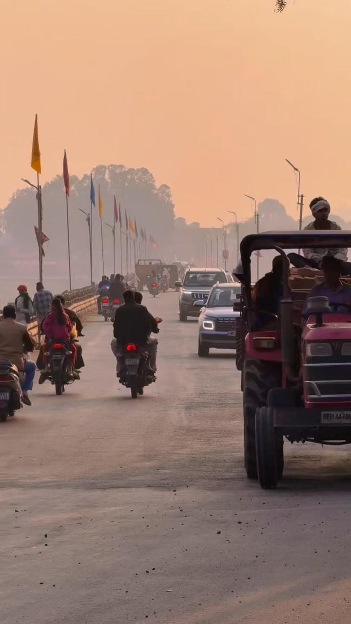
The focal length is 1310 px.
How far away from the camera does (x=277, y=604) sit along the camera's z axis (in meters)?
6.73

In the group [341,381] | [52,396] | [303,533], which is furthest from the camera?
[52,396]

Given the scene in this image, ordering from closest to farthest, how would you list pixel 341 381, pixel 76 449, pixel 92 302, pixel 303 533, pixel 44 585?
pixel 44 585, pixel 303 533, pixel 341 381, pixel 76 449, pixel 92 302

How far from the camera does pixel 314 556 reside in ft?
26.1

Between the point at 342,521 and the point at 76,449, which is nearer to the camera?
the point at 342,521

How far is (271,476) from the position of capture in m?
11.0

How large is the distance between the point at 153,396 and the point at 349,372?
10612mm

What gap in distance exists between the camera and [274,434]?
11.1 meters

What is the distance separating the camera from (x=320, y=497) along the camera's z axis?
10.5 meters

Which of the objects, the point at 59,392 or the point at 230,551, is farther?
the point at 59,392

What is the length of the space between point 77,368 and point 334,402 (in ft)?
42.4

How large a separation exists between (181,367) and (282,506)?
17.5 m

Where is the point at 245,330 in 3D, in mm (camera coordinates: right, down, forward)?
(667, 179, 12500)

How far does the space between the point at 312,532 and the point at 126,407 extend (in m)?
10.4

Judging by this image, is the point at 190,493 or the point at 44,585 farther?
the point at 190,493

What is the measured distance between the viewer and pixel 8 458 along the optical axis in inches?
526

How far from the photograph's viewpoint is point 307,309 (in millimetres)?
10836

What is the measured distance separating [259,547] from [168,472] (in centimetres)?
391

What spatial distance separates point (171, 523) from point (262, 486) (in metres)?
1.98

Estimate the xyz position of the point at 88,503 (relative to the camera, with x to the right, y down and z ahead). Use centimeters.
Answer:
(-68, 150, 1030)

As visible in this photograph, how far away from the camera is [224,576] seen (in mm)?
7449

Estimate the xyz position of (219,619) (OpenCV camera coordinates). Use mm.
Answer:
(218, 1518, 6461)

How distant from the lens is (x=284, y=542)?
8.46m
